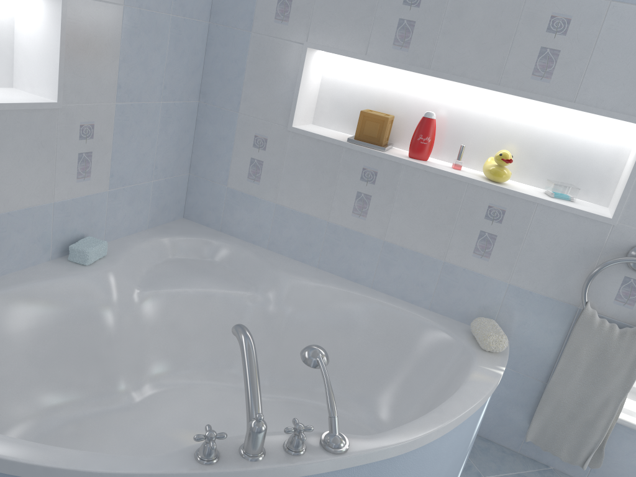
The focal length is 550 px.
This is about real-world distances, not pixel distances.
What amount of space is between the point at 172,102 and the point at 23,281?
93 cm

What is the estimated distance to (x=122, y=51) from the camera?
6.37 feet

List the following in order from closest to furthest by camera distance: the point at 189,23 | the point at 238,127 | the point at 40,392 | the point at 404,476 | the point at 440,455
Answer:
the point at 404,476 → the point at 440,455 → the point at 40,392 → the point at 189,23 → the point at 238,127

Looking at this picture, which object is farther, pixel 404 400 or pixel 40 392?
pixel 404 400

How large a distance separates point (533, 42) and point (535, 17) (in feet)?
0.26

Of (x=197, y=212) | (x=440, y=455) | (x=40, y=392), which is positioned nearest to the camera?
(x=440, y=455)

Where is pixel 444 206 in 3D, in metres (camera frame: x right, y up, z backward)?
(0.48, 0.12, -2.10)

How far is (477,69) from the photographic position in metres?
1.94

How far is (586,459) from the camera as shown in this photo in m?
2.03

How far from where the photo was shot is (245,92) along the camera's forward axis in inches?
91.9

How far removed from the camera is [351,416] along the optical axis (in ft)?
7.06

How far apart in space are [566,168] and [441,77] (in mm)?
586

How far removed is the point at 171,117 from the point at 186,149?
20 centimetres

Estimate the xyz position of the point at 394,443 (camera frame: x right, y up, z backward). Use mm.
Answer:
(198, -528, -1420)

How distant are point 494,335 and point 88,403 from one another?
1438 mm

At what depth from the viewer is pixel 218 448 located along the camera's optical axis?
127 cm

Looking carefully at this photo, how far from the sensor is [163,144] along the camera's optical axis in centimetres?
231

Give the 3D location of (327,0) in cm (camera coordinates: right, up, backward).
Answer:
(4, 91, -210)

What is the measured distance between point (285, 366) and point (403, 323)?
0.50m

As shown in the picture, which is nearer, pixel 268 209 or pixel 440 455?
pixel 440 455

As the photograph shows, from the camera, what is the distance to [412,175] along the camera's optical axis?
2125 mm

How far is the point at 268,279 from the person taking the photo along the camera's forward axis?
89.7 inches

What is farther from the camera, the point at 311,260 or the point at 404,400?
the point at 311,260
